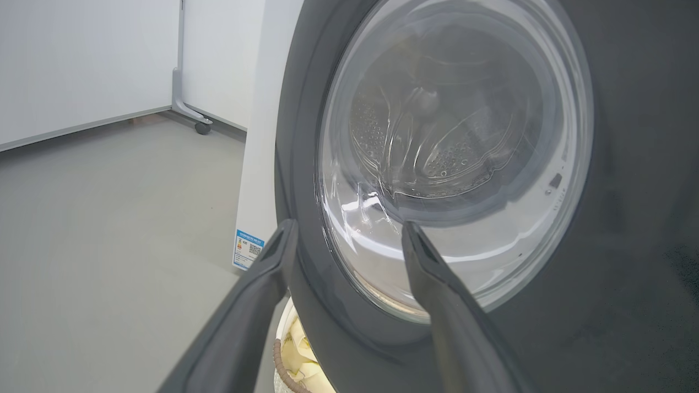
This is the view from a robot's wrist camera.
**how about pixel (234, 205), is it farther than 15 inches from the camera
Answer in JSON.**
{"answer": true}

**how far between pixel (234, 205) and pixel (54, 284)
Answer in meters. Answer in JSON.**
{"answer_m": 0.426}

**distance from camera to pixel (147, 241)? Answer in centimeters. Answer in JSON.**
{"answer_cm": 63.5}

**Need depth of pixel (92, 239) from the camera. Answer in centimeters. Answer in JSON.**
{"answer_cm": 59.2}

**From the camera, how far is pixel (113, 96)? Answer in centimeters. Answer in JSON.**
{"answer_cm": 88.3}

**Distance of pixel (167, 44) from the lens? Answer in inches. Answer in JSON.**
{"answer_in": 39.2}

